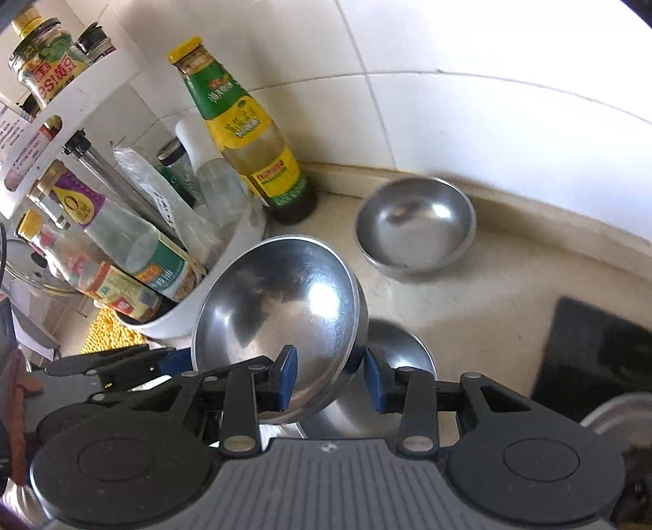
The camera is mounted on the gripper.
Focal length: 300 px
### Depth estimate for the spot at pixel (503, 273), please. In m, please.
0.261 m

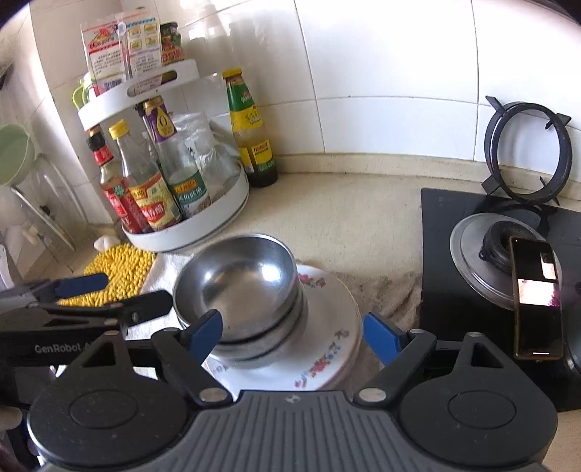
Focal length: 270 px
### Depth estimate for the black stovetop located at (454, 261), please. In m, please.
0.336 m

